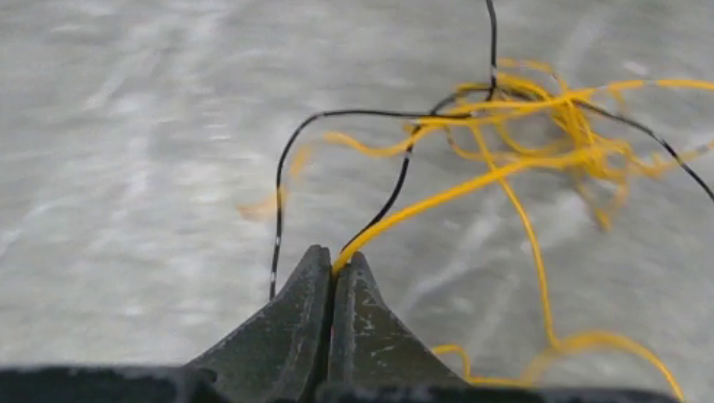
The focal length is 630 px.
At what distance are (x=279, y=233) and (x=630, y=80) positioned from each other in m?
0.146

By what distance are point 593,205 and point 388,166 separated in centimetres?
7.9

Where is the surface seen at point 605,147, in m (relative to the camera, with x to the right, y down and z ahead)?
(0.095, -0.021, 0.237)

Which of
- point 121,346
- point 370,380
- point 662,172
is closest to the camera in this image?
point 370,380

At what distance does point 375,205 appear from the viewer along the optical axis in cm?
22.8

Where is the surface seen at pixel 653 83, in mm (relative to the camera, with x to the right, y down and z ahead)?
(115, -46, 240)

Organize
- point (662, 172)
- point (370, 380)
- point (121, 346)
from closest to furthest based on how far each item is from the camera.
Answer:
point (370, 380) → point (121, 346) → point (662, 172)

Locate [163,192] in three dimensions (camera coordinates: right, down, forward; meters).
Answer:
(-0.068, -0.003, 0.222)

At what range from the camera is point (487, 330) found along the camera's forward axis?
0.753 feet

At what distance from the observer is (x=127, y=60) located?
0.224 meters

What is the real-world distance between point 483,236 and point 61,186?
150 mm

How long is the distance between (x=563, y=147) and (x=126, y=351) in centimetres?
17.4

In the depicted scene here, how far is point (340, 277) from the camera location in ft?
0.400

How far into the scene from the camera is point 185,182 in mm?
223

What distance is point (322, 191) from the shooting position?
227mm

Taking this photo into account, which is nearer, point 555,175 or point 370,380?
point 370,380

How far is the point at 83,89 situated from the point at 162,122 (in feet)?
0.098

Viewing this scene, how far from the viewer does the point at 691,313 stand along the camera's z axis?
0.236m

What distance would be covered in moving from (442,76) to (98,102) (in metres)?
0.124

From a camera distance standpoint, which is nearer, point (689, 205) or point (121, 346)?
point (121, 346)

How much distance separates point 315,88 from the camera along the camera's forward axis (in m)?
0.229

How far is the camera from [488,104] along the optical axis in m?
0.234

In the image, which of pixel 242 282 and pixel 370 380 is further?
pixel 242 282
